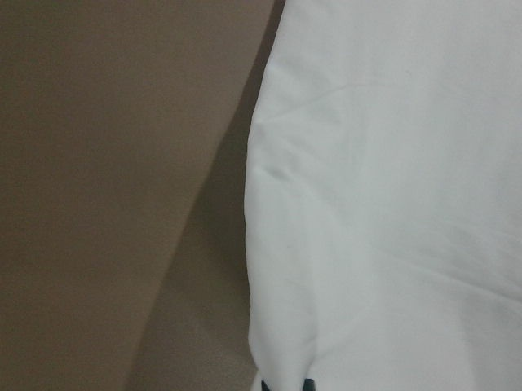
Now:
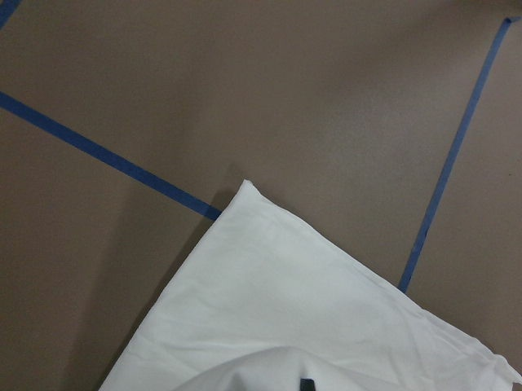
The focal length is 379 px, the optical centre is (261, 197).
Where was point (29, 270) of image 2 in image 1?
out of view
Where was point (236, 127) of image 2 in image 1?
out of view
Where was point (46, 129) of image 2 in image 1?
out of view
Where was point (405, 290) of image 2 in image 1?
out of view
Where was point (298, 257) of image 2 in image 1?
out of view
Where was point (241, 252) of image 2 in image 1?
out of view
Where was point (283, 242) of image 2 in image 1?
out of view
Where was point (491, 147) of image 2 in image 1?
out of view
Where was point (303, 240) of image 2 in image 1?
out of view
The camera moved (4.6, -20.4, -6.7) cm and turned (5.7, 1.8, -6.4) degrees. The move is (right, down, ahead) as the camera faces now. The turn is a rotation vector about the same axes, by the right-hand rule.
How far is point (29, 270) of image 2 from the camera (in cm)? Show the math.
Same point in image 1: out of view, so can't triangulate
Depth ~ 27.1 cm
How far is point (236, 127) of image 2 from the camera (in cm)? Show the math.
Same point in image 1: out of view, so can't triangulate
Depth ~ 32.1 cm
